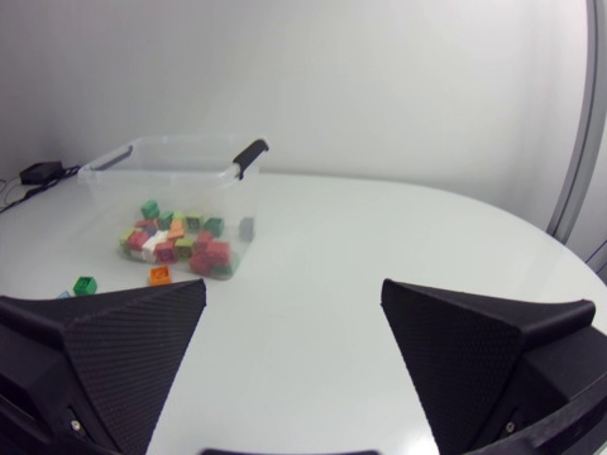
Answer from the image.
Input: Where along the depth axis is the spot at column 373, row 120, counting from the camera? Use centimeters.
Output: Close to 67.8 centimeters.
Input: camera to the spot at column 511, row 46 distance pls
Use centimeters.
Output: Around 48.8 centimeters.
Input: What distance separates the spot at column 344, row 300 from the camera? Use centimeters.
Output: I'd say 39.2 centimeters.
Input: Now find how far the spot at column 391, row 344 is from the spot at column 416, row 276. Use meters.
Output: 0.145 meters
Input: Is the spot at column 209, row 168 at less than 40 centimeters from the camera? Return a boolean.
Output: False
